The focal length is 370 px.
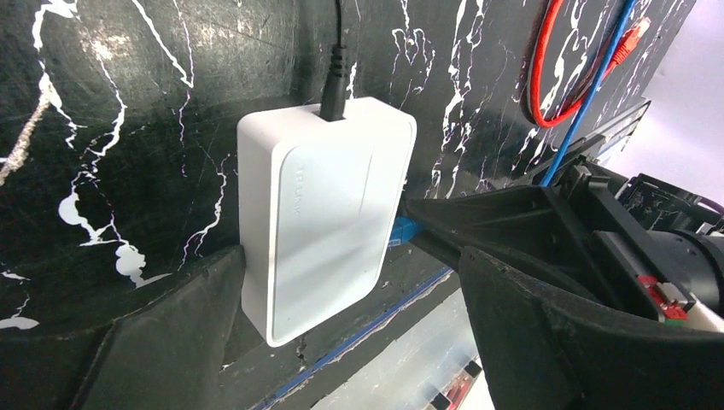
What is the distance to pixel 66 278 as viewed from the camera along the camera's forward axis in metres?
0.108

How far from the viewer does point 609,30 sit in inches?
12.36

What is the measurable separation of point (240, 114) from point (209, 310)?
2.50 inches

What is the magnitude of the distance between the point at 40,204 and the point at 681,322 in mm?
205

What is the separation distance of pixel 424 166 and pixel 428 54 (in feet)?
0.224

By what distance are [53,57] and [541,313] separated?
12.5 cm

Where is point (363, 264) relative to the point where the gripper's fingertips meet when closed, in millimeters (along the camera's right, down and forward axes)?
(6, 9, 25)

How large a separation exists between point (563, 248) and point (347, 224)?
0.110m

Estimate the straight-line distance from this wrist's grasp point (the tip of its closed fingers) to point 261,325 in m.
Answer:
0.048

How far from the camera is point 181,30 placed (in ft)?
0.313

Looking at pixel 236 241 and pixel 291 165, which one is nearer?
pixel 291 165

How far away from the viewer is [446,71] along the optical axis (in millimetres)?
184

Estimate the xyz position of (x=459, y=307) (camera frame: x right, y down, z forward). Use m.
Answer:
(0.128, 0.122, 0.453)

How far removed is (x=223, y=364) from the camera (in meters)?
0.184

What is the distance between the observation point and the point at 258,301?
14.7 centimetres

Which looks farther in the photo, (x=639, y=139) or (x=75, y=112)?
(x=639, y=139)

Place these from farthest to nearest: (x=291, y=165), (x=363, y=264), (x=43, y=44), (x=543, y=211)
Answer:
1. (x=543, y=211)
2. (x=363, y=264)
3. (x=291, y=165)
4. (x=43, y=44)

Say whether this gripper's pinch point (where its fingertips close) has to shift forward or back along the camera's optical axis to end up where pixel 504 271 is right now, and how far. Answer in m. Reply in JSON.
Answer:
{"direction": "back", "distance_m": 0.039}

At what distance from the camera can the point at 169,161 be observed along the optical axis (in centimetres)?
11.1

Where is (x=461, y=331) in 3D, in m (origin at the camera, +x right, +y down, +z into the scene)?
(0.154, 0.179, 0.534)

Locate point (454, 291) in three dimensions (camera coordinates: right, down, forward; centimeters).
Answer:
(10.7, 8.9, 39.7)

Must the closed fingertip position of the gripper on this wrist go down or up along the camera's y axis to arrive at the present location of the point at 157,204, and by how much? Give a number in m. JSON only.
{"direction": "up", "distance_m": 0.019}

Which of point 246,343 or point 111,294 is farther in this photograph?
point 246,343

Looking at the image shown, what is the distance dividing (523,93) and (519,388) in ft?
0.734

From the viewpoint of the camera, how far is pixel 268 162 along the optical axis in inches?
4.36

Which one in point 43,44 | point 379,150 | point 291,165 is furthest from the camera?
point 379,150

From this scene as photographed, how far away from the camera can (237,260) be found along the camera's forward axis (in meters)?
0.140
